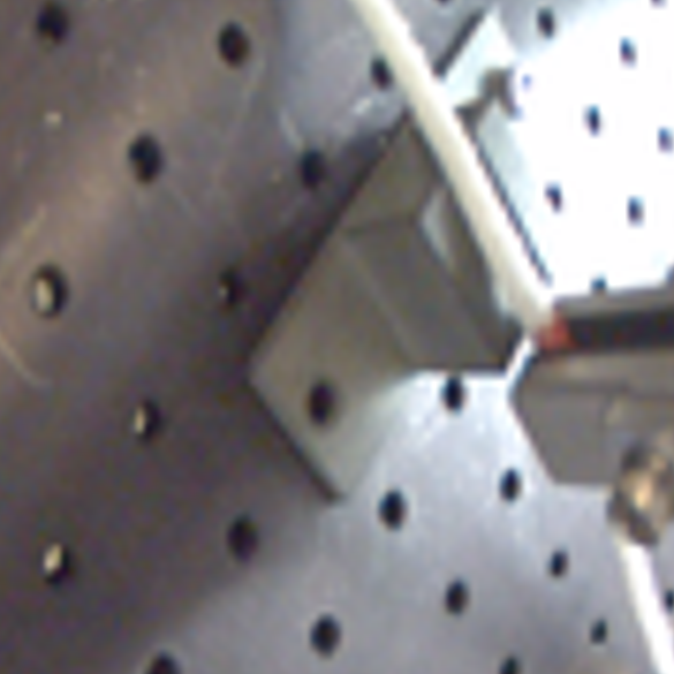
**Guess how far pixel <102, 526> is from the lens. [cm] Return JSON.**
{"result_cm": 13.2}

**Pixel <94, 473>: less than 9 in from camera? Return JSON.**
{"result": true}

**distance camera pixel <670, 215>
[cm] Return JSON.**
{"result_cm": 22.4}

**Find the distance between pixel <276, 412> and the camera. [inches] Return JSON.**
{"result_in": 5.8}

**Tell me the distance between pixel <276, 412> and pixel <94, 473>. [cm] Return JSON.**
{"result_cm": 3.5}

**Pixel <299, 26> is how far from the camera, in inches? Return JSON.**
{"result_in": 6.1}

